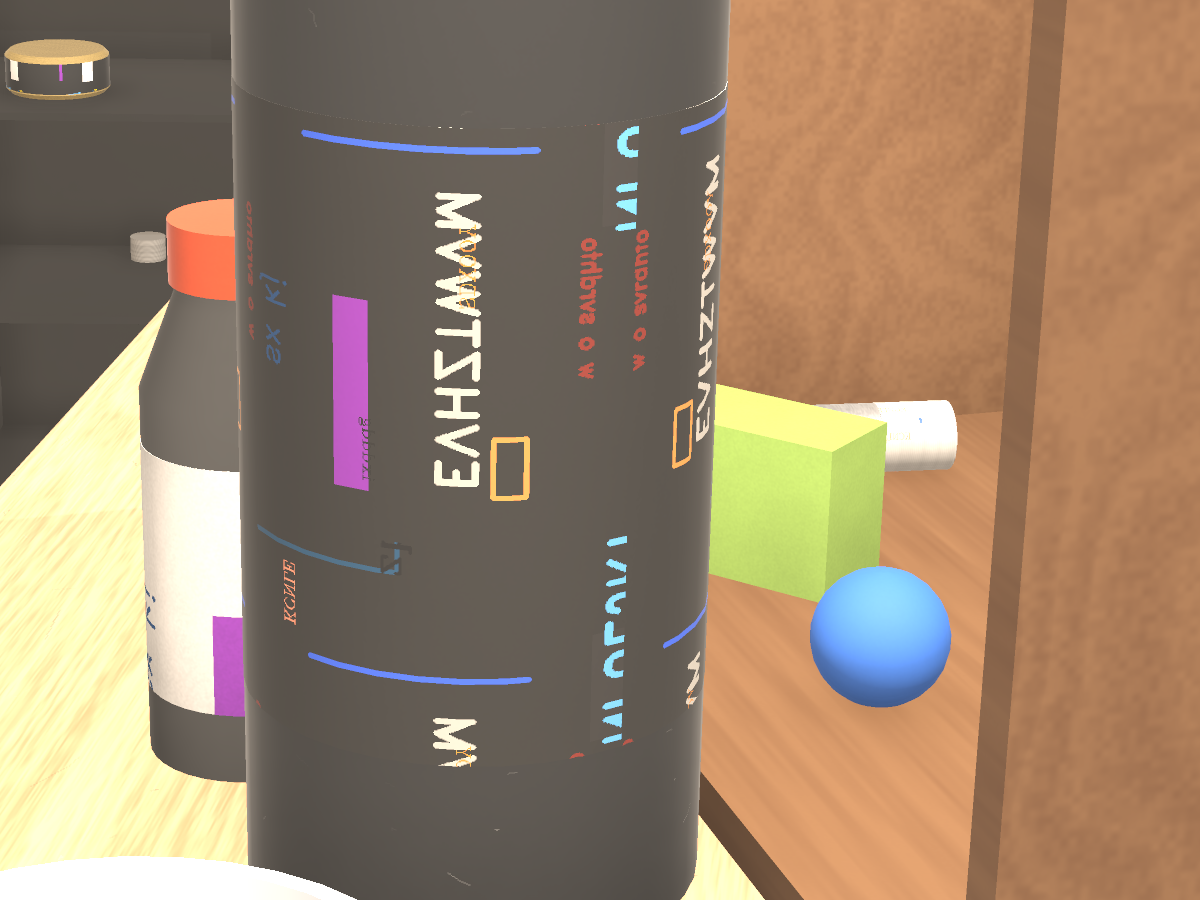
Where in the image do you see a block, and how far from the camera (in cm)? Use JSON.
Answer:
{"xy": [793, 493], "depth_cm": 64.1}

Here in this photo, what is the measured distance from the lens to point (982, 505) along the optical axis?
27.92 inches

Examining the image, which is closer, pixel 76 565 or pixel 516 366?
pixel 516 366

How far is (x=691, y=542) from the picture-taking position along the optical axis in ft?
1.652

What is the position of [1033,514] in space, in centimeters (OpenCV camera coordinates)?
(6.4, 1.0, 40.9)

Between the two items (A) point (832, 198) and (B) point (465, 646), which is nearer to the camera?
(B) point (465, 646)

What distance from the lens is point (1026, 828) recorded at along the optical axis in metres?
0.427

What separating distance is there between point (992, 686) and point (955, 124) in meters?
0.349

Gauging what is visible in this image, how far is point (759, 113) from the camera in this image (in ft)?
2.392

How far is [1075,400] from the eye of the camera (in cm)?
40.5

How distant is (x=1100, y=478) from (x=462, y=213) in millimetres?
116

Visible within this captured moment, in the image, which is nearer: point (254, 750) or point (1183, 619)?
point (1183, 619)

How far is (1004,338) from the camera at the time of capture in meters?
0.774

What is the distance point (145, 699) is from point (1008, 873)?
0.243m

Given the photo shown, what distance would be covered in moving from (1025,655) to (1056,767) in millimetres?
21

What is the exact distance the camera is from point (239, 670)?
563 mm

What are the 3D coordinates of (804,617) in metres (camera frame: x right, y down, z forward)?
(0.047, 0.038, 0.636)

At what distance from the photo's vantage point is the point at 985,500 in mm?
713
